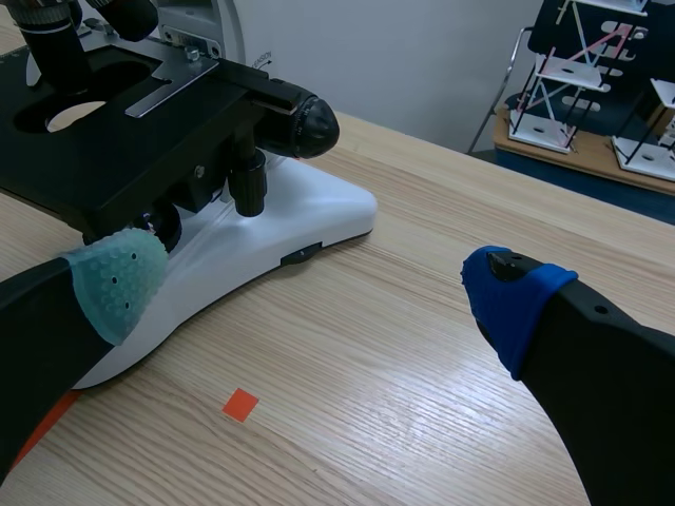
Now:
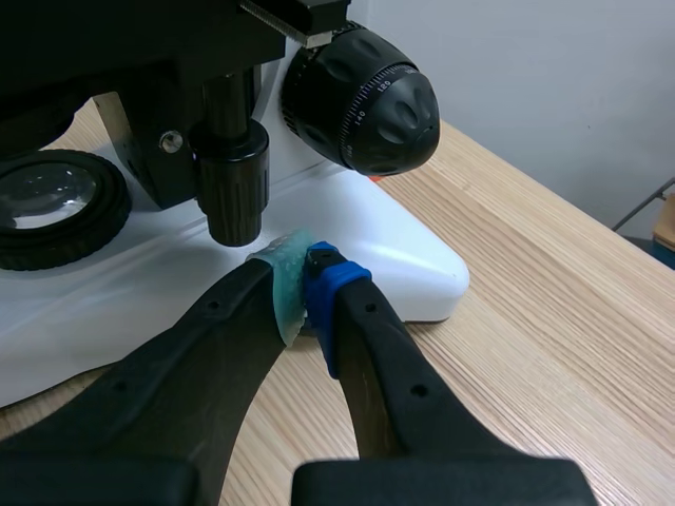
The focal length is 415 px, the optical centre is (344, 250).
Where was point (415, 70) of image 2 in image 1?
[317, 98]
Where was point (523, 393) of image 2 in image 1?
[425, 255]
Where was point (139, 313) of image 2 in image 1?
[208, 273]
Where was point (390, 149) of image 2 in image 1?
[318, 142]
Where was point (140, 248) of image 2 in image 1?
[197, 236]
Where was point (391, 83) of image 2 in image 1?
[310, 109]
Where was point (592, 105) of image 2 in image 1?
[424, 54]
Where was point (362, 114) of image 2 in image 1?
[300, 128]
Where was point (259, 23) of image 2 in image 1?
[259, 106]
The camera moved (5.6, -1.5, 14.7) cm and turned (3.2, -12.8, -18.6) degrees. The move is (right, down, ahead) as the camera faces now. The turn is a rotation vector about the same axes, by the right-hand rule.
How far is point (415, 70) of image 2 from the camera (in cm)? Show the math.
In image 1: (317, 98)
Lens distortion: small
Without the rotation = (317, 98) rotated by (-3.2, 12.8, 18.6) degrees = (455, 135)
Disparity in y = 135 - 70 = 65 px
Pixels from centre = 135 - 250 = -115 px
Depth = (focal length · move down - pixels from centre · move ahead) / disparity = (415 · (-1.5) - (-115) · 14.7) / 65 = (-622.5 - (-1690.5)) / 65 = 1068 / 65 = 16.4 cm
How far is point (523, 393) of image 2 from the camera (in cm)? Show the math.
In image 1: (425, 255)
Lens distortion: small
Without the rotation = (425, 255) rotated by (-3.2, 12.8, 18.6) degrees = (516, 322)
Disparity in y = 322 - 393 = -71 px
Pixels from centre = 322 - 250 = 72 px
Depth = (focal length · move down - pixels from centre · move ahead) / disparity = (415 · (-1.5) - 72 · 14.7) / (-71) = (-622.5 - 1058.4) / (-71) = -1680.9 / (-71) = 23.7 cm
